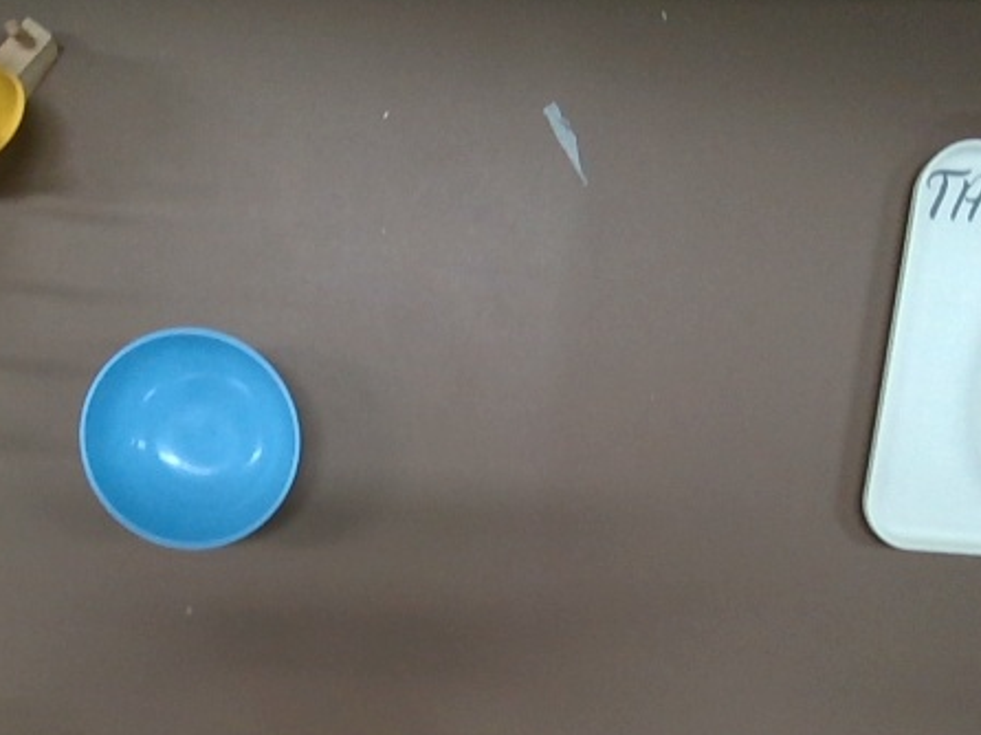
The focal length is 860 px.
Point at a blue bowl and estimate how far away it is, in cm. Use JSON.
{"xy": [188, 428], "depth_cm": 55.3}
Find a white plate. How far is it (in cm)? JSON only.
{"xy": [962, 483], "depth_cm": 56.9}
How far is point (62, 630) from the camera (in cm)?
58.9
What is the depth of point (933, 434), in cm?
56.5
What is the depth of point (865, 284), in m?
0.55
